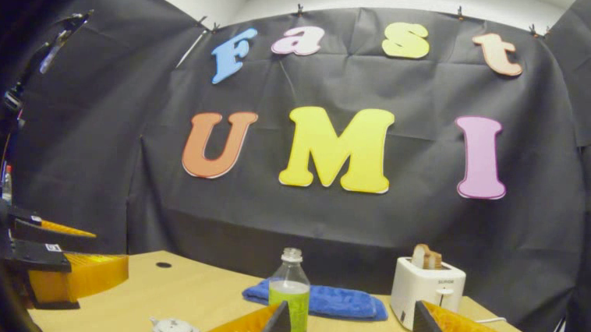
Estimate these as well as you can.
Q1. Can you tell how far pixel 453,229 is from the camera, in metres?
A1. 0.599 m

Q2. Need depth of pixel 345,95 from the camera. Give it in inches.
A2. 34.3 in

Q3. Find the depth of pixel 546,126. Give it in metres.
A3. 0.522 m

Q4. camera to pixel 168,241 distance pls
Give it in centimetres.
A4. 96.8 cm

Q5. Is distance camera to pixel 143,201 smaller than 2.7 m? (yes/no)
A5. yes

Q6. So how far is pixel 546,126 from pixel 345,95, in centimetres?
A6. 75.9 cm

